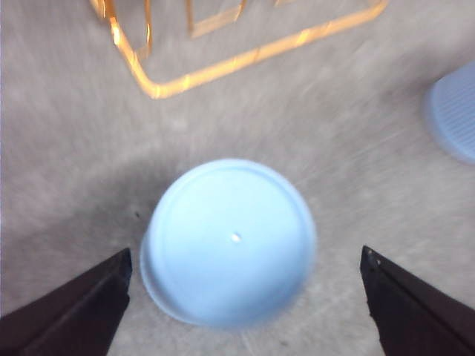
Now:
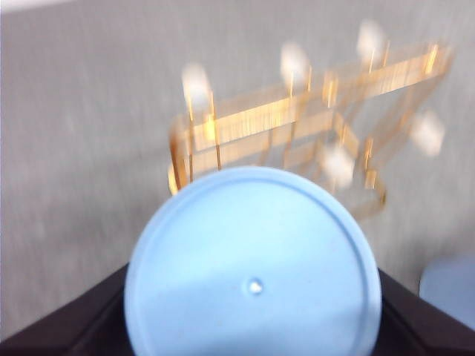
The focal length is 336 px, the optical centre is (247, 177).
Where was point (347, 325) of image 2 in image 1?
moved
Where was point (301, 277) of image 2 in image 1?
moved
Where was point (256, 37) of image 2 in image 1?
out of view
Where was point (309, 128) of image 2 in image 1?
out of view
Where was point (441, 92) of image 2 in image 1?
out of view
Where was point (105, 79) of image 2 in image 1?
out of view
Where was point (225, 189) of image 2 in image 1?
moved
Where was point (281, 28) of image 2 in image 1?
out of view
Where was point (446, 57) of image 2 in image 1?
out of view
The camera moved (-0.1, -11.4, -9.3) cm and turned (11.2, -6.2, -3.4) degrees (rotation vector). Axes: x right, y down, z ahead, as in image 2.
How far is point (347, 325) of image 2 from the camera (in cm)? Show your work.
In image 1: it moved, so can't triangulate
Estimated depth ≈ 8.3 cm
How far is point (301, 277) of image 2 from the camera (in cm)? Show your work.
In image 1: it moved, so can't triangulate
Estimated depth ≈ 8.5 cm
